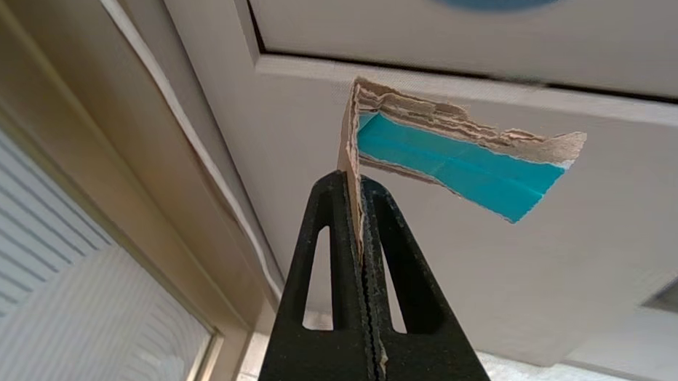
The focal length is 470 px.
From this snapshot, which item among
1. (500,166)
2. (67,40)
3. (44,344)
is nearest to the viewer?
(500,166)

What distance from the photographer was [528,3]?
0.261 meters

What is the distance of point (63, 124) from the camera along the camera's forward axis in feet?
1.071

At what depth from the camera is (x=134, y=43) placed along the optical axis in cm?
29.7

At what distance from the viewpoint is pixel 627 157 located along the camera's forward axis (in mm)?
330

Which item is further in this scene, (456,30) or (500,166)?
(456,30)

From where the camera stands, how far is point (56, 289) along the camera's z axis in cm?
37.6

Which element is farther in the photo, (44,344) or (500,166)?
(44,344)

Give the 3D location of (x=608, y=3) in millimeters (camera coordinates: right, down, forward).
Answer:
(134, -93, 252)

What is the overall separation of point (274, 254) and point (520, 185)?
50.7 centimetres

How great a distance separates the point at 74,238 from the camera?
0.385m

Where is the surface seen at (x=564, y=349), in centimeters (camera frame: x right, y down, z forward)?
(30.3, 21.6, 66.1)

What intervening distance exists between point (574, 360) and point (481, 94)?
0.580 metres

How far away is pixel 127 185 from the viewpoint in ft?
1.326

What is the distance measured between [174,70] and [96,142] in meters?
0.086

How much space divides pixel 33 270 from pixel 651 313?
0.824m

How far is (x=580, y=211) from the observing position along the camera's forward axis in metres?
0.392

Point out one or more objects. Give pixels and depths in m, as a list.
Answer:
- torn cardboard scrap (461, 156): 0.117 m
